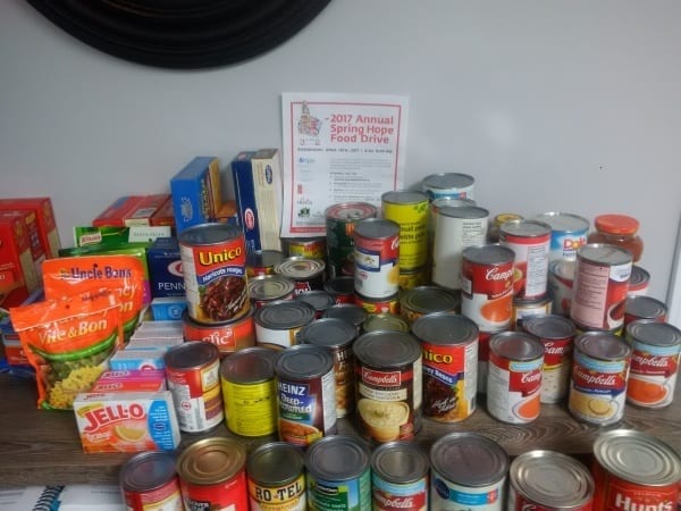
Q: What's the depth to the can top at column 552, row 479?
A: 1.0 ft
B: 3.7 ft
C: 2.4 ft
D: 1.6 ft
A: B
Q: Depth to the white paper at column 338, row 155, please.
A: 2.8 ft
B: 8.9 ft
C: 5.0 ft
A: C
Q: From this photo, how wide is the campbell's soup can at column 487, row 286?
A: 0.2 ft
Q: Check whether the width of the white paper at column 338, row 155 is under 0.9 ft.
A: Yes
B: No
A: A
